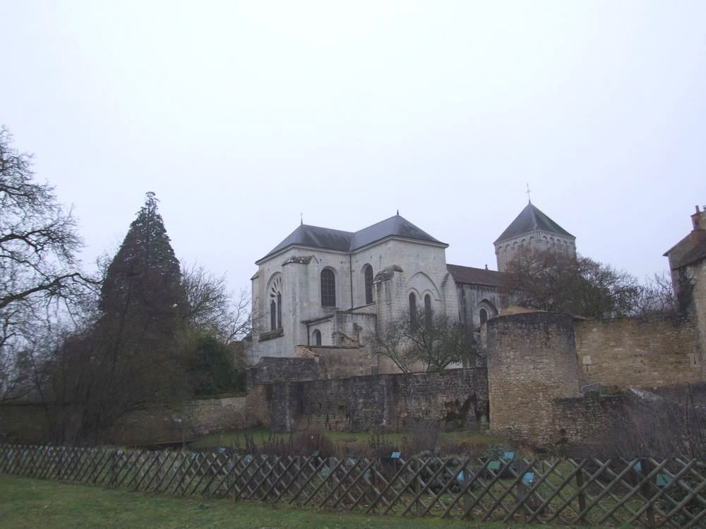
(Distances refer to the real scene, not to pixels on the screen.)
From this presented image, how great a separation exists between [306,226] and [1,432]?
34972mm

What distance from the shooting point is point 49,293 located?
20234 millimetres

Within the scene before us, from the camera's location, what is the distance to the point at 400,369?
43.0 metres

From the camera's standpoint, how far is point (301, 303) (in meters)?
50.4

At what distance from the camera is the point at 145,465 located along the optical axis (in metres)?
14.4

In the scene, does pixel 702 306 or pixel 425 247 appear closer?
pixel 702 306

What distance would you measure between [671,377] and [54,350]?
855 inches

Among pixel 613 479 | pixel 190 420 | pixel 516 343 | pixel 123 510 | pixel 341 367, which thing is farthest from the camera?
pixel 341 367

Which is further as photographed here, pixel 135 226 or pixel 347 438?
pixel 135 226

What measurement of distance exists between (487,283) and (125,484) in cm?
4518

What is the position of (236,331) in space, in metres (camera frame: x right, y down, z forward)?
(-8.35, 4.80, 46.75)

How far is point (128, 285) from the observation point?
25453mm

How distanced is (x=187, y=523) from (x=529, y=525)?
5.43m

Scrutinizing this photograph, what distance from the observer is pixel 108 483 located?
14711mm

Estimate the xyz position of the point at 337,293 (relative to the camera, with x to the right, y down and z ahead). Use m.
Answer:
(-1.30, 2.39, 53.00)

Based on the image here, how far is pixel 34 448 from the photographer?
17297 mm

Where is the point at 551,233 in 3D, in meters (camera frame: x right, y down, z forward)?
(22.32, -3.46, 73.25)

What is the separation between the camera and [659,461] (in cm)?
992

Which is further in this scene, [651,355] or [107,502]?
[651,355]

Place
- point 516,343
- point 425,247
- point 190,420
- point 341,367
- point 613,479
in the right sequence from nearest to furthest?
point 613,479
point 516,343
point 190,420
point 341,367
point 425,247

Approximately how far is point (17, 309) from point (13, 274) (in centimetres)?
114

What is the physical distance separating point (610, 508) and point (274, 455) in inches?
245

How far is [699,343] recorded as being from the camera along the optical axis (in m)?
22.6
